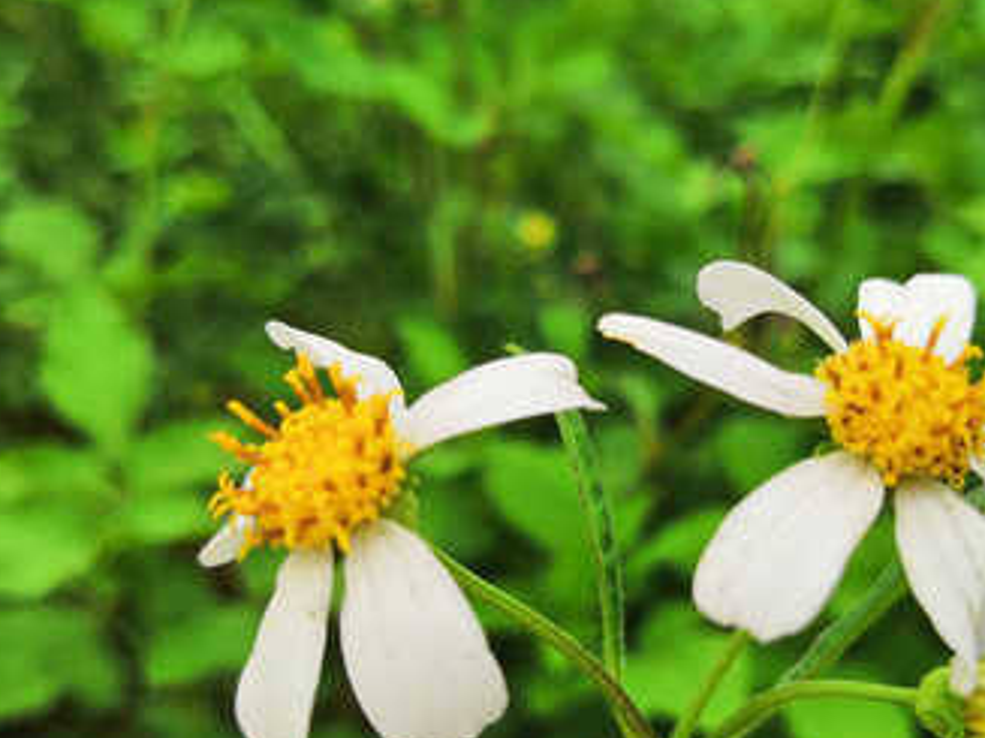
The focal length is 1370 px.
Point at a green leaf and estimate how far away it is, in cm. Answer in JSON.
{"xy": [597, 537], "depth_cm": 10.9}
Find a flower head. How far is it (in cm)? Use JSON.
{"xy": [878, 450], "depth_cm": 10.9}
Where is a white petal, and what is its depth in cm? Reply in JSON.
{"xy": [414, 646], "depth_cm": 10.1}
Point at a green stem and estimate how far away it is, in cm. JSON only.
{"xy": [775, 706], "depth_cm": 10.5}
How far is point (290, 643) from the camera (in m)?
0.105
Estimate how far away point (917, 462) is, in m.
0.108
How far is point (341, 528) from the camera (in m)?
0.108
